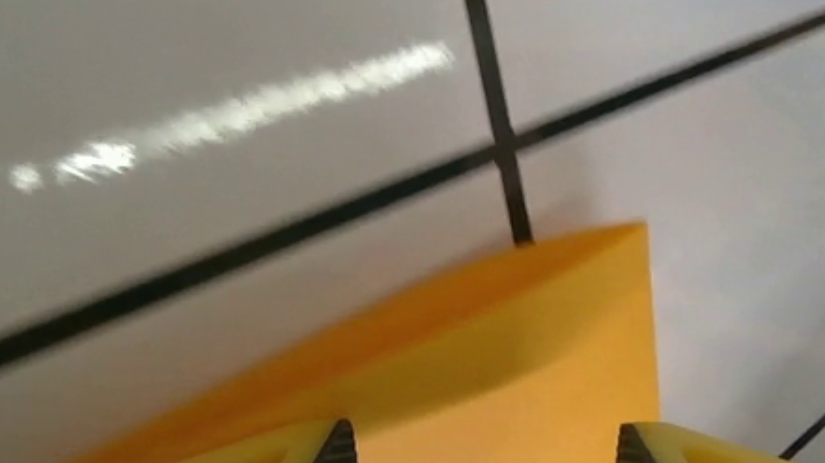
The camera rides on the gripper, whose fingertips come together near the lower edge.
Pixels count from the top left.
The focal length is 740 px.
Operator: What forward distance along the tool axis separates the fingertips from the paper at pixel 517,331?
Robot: 2.2cm
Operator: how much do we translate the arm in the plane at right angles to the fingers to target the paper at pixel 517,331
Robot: right 0.5cm; up 0.2cm
